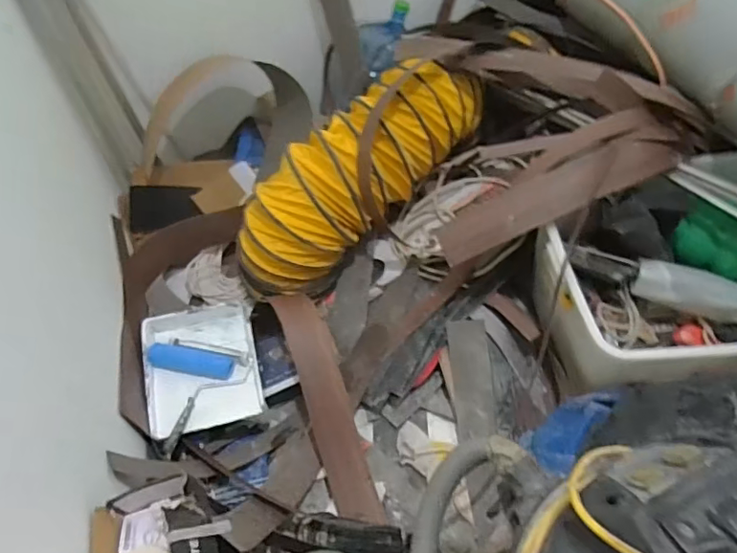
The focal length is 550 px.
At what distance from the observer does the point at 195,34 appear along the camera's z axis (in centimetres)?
189.6

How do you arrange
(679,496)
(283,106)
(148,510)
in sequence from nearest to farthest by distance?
(679,496) < (148,510) < (283,106)

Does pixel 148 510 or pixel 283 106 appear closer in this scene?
pixel 148 510

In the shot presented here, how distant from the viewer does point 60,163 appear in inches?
58.75

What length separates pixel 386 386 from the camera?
4.947 feet

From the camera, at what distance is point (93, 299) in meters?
1.51

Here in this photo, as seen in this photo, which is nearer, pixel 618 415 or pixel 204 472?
pixel 618 415

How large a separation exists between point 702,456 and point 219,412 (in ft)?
3.78

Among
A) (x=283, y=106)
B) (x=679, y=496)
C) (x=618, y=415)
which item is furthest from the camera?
(x=283, y=106)

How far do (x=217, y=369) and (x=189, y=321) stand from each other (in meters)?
0.20

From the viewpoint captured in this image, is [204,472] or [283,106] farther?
[283,106]

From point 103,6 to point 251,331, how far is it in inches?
42.51

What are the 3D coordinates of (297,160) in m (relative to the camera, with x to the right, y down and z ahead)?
(-0.194, -0.316, 1.500)

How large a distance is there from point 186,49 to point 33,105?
62.3 cm

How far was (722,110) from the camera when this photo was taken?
51.64 inches

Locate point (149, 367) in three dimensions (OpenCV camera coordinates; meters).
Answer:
(-0.582, 0.243, 1.469)

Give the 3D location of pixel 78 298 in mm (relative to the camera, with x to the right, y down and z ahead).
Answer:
(-773, 60, 1470)

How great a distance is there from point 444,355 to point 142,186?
109.2 centimetres

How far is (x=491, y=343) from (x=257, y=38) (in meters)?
1.36

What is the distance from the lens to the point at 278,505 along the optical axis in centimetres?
132.6

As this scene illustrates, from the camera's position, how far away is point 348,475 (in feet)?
4.56

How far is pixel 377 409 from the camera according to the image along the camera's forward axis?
1505 mm

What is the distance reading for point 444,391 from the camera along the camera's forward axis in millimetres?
1523
